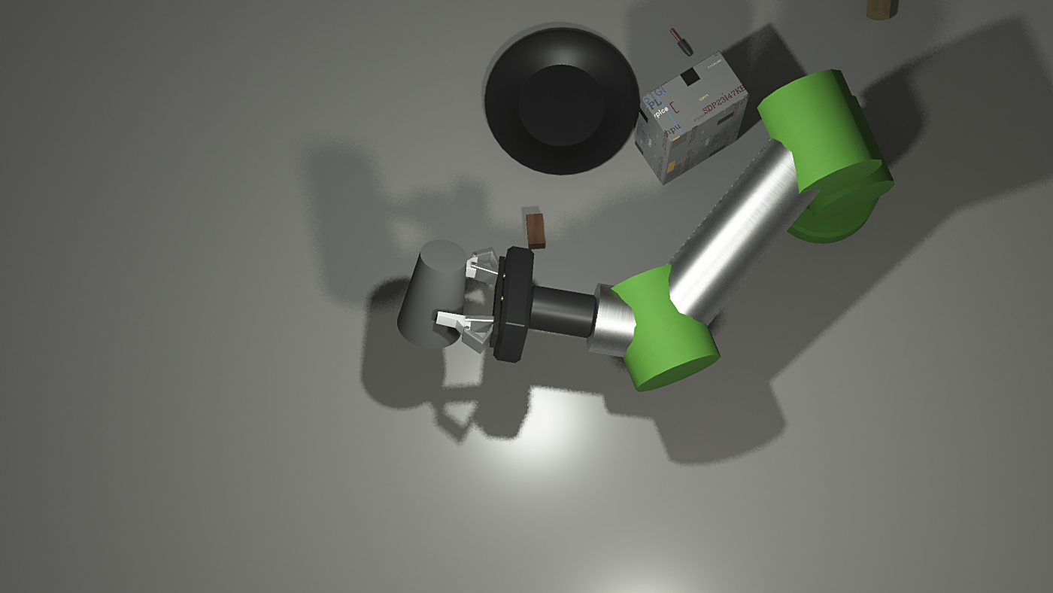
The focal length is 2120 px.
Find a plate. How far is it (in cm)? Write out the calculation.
Location: (561, 102)
Edges: (509, 49), (613, 154)
Size in pixels = √((613 - 509)² + (154 - 49)²) = 148 px
Physical size ≈ 17.2 cm
Depth = focal length · physical size / size in pixels = 2120 · 17.2 / 148 = 246.4 cm
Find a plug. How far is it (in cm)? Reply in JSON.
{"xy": [682, 44], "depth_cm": 243.3}
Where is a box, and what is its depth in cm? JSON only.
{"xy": [690, 117], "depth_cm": 224.9}
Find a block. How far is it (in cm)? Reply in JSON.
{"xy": [535, 231], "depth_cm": 236.7}
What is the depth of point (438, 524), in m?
2.316
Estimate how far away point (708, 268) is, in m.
2.142
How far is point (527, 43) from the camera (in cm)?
242.8
